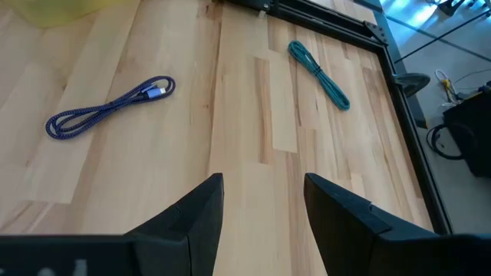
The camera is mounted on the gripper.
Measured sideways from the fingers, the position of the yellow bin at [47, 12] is 265 mm to the left.
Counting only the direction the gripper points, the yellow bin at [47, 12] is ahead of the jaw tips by 257 mm.
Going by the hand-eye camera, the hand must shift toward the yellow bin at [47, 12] up.
